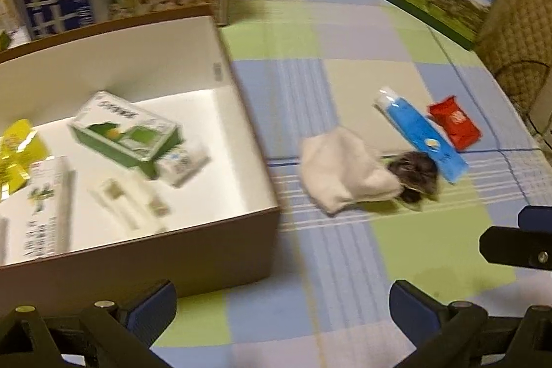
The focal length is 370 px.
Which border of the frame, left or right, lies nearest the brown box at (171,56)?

left

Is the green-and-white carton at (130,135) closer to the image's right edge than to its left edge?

no

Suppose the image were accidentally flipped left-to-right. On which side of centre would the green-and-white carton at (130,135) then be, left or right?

right

